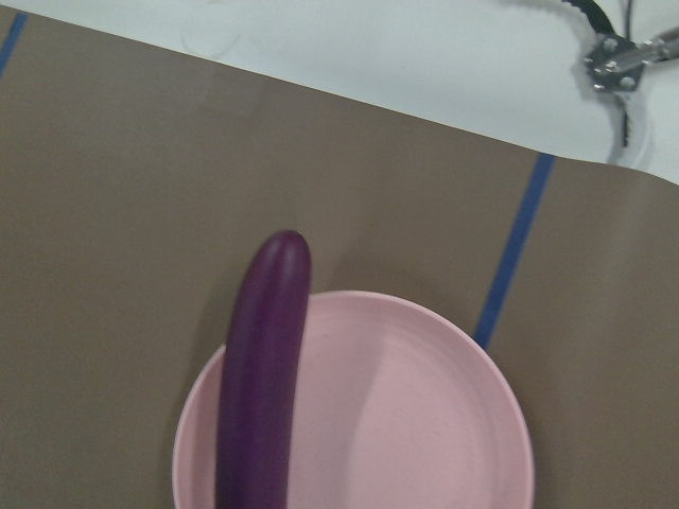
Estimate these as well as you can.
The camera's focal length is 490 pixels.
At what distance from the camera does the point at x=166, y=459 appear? 31.7 cm
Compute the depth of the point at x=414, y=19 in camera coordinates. 44.3 cm
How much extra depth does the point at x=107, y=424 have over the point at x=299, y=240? 6.6 cm
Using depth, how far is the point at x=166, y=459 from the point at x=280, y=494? 10.2 cm
